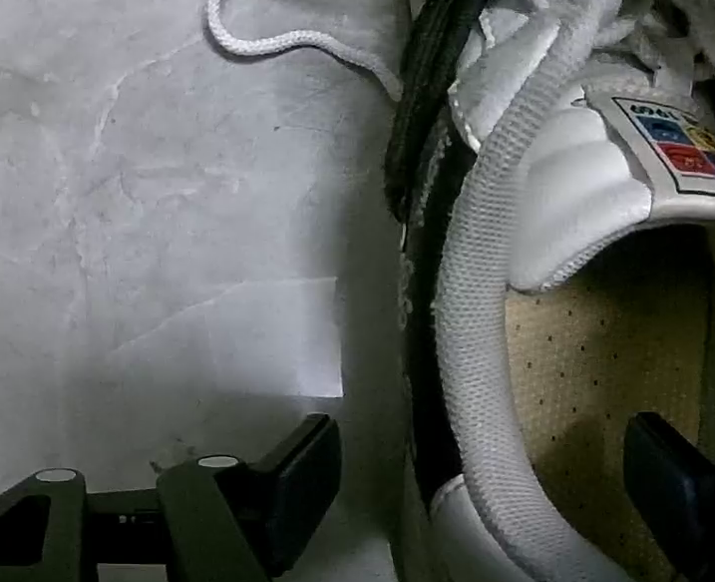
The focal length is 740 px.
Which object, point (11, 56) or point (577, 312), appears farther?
point (11, 56)

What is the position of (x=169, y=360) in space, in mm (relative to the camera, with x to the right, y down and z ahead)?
(-53, 19, 201)

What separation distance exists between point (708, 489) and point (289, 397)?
4.95 inches

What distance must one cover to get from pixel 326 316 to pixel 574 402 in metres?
0.076

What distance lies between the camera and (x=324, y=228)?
0.212 meters

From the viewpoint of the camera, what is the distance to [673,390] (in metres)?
0.164

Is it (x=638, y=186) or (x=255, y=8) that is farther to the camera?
(x=255, y=8)

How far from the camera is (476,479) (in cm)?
11.8

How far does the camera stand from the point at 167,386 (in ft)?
0.656

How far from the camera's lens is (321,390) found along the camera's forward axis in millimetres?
204

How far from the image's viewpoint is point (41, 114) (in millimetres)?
210

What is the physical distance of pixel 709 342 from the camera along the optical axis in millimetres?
161

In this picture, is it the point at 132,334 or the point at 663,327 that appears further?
the point at 132,334

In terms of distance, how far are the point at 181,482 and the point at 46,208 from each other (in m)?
0.132

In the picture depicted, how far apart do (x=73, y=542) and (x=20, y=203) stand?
0.149m

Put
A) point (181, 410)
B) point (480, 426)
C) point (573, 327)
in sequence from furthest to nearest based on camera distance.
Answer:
point (181, 410)
point (573, 327)
point (480, 426)

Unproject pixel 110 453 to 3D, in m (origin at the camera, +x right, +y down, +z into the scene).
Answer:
(-0.070, 0.045, 0.195)

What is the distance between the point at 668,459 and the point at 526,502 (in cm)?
2.5

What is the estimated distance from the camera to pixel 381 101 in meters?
0.221

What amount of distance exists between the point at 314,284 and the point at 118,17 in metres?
0.107

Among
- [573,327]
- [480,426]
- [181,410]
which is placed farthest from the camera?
[181,410]

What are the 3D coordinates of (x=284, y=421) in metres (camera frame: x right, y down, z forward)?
(-0.020, 0.036, 0.202)

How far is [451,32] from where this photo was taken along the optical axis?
0.141m
